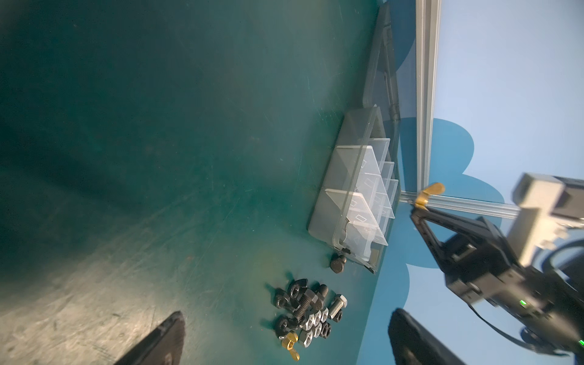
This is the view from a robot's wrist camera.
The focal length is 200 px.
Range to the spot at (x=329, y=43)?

24.8 centimeters.

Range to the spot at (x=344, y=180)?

27.2 centimeters.

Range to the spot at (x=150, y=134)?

12.0 centimeters.

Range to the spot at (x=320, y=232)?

27.1 centimeters.

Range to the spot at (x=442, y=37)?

36.4 centimeters.

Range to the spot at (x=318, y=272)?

33.8 centimeters.

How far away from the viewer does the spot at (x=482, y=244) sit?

22.7 centimeters.

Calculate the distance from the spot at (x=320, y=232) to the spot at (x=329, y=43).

22.1 centimeters.

